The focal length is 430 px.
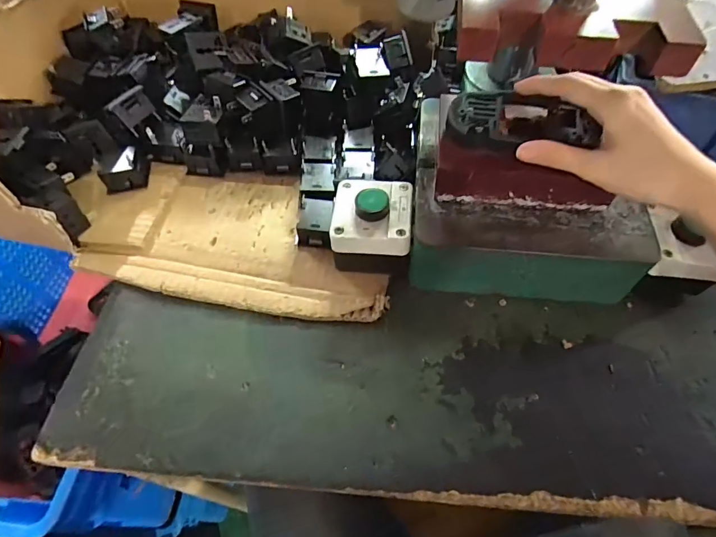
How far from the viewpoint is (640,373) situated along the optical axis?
0.339 m

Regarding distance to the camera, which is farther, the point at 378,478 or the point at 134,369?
the point at 134,369

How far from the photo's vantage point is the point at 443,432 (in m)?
0.316

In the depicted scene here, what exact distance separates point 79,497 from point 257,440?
279mm

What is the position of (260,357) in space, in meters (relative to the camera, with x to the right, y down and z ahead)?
(-0.079, 0.072, 0.350)

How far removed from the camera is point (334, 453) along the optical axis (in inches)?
12.26

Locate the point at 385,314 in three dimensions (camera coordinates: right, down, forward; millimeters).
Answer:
(25, 40, 371)

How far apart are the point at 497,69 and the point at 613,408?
1.139 ft

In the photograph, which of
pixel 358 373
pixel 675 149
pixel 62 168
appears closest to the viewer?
pixel 675 149

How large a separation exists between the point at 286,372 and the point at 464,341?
0.490 ft

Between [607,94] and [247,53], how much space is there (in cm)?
35.4

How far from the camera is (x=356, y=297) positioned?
1.232ft

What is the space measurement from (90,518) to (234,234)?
1.163 feet

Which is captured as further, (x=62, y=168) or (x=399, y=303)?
(x=62, y=168)

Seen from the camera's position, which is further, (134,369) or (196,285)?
(196,285)

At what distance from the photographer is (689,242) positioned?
1.085ft

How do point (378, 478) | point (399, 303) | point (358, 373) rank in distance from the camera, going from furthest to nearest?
point (399, 303) → point (358, 373) → point (378, 478)

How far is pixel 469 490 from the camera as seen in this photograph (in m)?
0.295

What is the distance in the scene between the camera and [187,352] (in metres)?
0.351

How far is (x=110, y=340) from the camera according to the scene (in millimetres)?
358

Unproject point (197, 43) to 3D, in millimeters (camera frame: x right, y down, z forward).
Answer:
(-168, -236, 457)

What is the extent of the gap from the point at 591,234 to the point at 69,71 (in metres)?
0.524

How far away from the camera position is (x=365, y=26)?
0.494 meters
